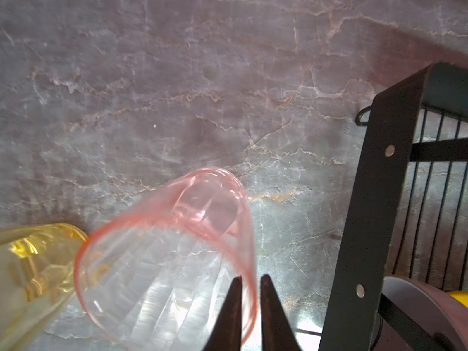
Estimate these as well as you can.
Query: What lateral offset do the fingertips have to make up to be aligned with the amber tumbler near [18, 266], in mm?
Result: left 133 mm
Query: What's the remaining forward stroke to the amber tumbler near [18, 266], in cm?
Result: about 2.0 cm
